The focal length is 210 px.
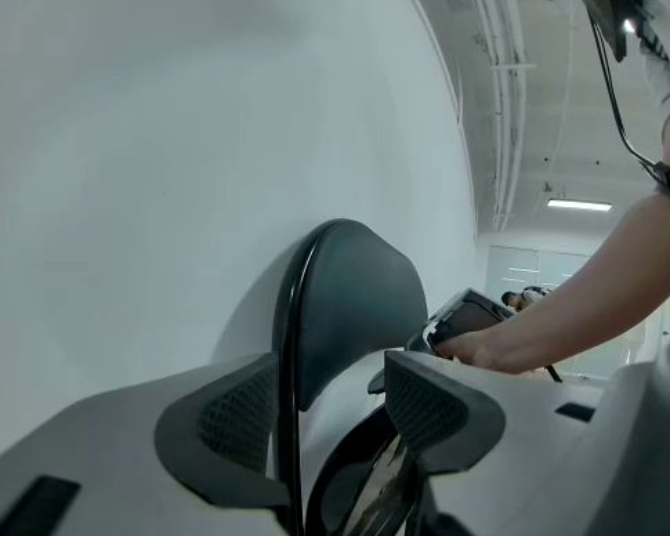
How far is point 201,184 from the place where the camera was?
0.467ft

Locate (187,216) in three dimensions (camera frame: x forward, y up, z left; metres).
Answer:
(0.139, 0.039, 0.116)

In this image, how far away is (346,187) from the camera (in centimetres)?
29.1

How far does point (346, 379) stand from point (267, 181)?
13.66 inches

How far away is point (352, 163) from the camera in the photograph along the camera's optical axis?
29.5 centimetres

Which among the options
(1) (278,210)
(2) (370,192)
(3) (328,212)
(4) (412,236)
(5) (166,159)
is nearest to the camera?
(5) (166,159)

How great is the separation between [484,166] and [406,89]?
11.638 ft

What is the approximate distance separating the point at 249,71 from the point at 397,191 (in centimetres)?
36.1

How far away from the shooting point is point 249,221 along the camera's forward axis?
0.184m

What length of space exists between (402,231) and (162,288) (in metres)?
0.468

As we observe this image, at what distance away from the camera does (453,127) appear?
1.033 meters

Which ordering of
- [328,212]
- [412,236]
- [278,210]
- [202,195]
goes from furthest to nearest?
[412,236] > [328,212] > [278,210] > [202,195]

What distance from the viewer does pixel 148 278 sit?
0.404ft

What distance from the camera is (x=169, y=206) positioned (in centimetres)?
12.7

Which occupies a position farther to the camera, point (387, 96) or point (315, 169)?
point (387, 96)

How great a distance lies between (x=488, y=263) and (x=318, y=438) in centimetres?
512.2

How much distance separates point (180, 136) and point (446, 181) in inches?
41.24

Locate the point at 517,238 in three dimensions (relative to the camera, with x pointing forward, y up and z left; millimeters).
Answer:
(3684, 589, -3987)

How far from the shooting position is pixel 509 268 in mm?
3739

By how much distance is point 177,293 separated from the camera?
0.465 feet

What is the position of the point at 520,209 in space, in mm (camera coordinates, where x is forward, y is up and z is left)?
(3636, 1240, -4127)

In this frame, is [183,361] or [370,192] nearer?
[183,361]

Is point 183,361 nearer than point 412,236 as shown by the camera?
Yes
